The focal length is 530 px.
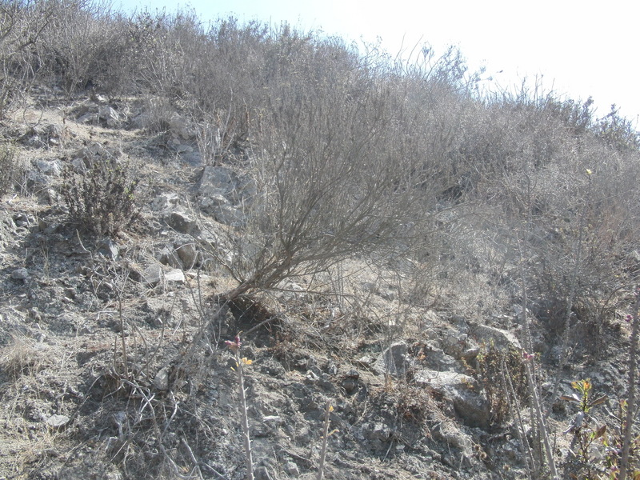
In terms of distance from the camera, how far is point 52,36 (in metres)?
6.72

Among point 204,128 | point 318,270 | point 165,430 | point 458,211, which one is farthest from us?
point 204,128

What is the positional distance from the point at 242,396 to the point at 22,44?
4668mm

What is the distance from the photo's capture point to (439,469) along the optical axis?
3.05 meters

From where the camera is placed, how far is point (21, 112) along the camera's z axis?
5.30m

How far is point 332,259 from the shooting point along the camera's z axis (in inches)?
141

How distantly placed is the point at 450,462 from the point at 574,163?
4924 mm

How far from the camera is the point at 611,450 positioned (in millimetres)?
2252

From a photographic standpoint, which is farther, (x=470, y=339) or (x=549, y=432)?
(x=470, y=339)

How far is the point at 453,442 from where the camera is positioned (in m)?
3.21

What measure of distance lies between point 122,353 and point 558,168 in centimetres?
598

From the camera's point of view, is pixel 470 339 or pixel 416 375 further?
pixel 470 339

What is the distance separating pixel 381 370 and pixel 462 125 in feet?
15.0

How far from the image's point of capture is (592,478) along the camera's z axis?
242 centimetres

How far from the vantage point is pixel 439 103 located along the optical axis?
7.04 metres

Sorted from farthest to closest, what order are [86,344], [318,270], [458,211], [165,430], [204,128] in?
[204,128], [458,211], [318,270], [86,344], [165,430]

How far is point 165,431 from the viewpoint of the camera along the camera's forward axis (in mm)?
2582

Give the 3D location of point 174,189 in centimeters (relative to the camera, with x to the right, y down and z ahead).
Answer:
(-138, -48, 503)

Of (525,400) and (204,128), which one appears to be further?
(204,128)

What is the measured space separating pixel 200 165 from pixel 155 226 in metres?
1.47

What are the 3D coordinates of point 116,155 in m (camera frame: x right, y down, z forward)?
(-1.97, -0.82, 5.14)

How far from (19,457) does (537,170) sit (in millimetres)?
6464

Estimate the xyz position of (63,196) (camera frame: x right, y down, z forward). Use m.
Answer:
(-1.90, -0.32, 3.94)
